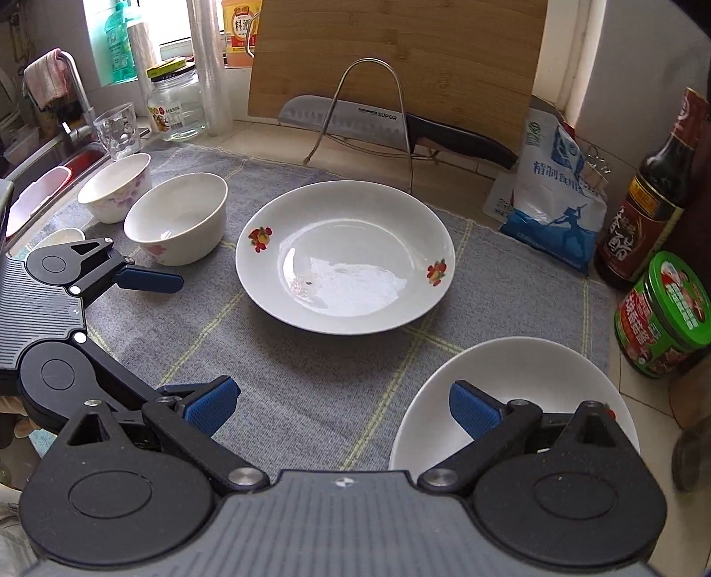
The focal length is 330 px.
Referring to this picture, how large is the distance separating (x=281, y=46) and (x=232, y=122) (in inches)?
7.82

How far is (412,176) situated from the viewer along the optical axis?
36.0 centimetres

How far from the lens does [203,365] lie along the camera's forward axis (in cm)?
23.6

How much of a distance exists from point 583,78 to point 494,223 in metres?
0.24

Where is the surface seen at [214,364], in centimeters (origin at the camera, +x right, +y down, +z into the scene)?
(-9.8, 4.7, 23.7)

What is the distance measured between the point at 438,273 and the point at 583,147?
11.00 inches

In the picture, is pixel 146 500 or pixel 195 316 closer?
pixel 146 500

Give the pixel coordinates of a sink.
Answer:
(57,152)

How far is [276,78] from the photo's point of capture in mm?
359

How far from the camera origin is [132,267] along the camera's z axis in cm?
19.9

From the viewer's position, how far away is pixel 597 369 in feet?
0.60

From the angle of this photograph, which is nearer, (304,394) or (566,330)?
(304,394)

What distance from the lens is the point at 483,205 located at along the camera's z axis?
36.3 centimetres

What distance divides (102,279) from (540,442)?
0.786ft

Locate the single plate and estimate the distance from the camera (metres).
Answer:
[347,255], 0.296 metres

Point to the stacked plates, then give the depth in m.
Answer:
(525, 382), 0.210 m

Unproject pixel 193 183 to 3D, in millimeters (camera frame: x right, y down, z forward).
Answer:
(-160, -128, 313)

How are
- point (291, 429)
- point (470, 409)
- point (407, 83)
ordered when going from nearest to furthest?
point (470, 409) < point (291, 429) < point (407, 83)

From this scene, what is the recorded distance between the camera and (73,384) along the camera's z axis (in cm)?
10.8

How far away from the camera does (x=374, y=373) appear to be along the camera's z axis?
9.21 inches

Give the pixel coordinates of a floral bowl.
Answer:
(116,187)
